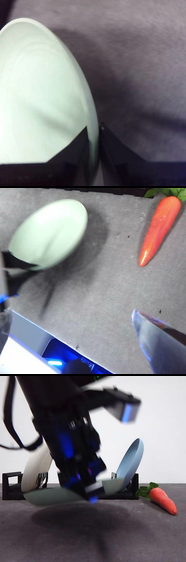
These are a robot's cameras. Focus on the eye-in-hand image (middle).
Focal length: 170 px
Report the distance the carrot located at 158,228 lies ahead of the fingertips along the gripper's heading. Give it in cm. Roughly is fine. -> about 22 centimetres
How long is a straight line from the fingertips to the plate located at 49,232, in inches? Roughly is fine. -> about 13 inches
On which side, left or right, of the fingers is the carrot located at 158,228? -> right
